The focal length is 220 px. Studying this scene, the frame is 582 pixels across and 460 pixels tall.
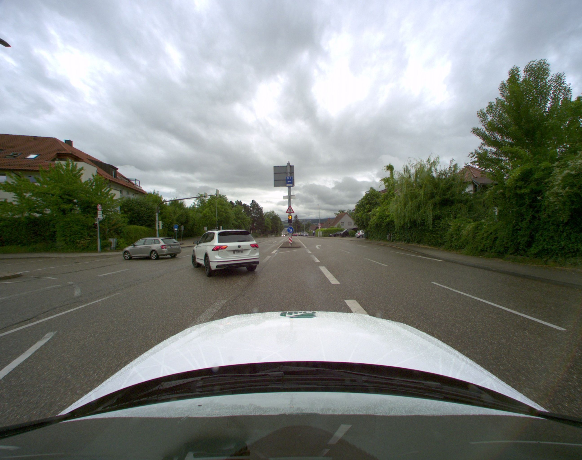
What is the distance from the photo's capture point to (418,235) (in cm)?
2016

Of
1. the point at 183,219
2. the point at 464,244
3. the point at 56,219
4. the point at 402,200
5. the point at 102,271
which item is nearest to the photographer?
the point at 102,271

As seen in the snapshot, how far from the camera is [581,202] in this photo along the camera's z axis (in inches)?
280

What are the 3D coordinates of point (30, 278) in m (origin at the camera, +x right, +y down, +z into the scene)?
(-10.64, 1.98, 8.77)

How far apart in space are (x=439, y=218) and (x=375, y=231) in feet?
43.0

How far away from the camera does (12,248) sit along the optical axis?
18997 millimetres

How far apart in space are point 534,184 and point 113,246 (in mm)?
30015

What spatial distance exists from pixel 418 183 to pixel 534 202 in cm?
1101

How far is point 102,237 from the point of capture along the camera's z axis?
68.4ft

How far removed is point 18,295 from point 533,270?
1576cm

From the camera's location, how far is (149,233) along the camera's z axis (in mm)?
32003

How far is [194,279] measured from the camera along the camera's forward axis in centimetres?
727

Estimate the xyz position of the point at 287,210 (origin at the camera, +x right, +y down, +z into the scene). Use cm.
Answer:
(-71, -175, 2072)

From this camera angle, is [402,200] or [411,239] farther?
[411,239]

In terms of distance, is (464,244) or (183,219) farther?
(183,219)

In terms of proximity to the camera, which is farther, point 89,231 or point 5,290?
point 89,231

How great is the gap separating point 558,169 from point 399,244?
1456 centimetres

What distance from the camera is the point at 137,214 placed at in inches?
1231

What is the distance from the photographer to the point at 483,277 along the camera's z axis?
6.80 meters

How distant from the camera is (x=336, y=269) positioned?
839 cm

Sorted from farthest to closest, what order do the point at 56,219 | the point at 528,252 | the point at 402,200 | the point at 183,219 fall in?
the point at 183,219 → the point at 56,219 → the point at 402,200 → the point at 528,252

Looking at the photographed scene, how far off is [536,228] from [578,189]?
2.95 m

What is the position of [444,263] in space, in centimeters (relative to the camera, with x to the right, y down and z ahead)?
(669, 154, 973)
